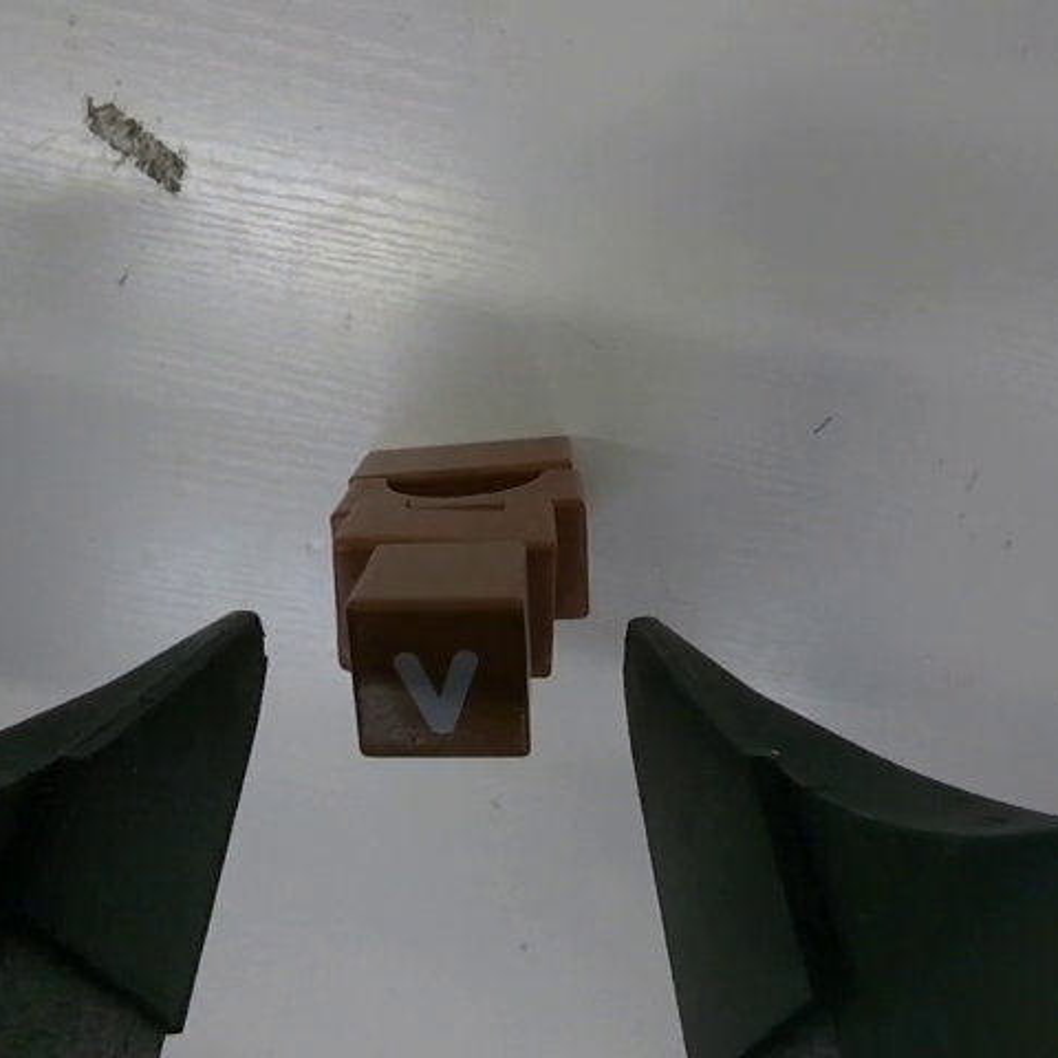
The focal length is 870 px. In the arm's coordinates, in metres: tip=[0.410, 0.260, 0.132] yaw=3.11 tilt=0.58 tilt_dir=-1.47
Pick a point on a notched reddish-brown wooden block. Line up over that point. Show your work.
Notched reddish-brown wooden block: pixel (437, 611)
Going straight down, the gripper lands at: (439, 633)
Gap right in the image: about 0.001 m
Gap up in the image: about 0.006 m
Image right, in the arm's axes = (cos(yaw), sin(yaw)) = (cos(3.11), sin(3.11)) = (-1.000, 0.032)
Image up, in the arm's axes = (-sin(yaw), cos(yaw)) = (-0.032, -1.000)
Move = gap right * image right + gap up * image up = 0.001 * (-1.000, 0.032) + 0.006 * (-0.032, -1.000) = (-0.001, -0.006) m
Target = tip + move = (0.410, 0.260) + (-0.001, -0.006) = (0.409, 0.254) m
Distance to move = sqrt((-0.001)^2 + (-0.006)^2) = 0.006 m
Already lined up (within 0.02 m)? 0.006 < 0.02, so yes
